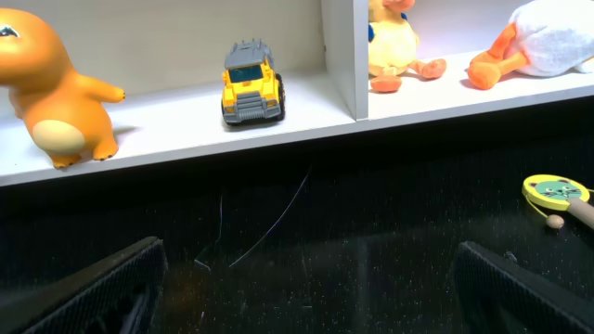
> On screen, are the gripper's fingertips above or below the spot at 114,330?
above
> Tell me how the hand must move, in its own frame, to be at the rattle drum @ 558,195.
right: 24.7cm / down: 7.8cm / forward: 19.2cm
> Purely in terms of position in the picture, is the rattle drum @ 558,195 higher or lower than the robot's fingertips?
higher
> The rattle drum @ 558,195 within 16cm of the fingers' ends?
no
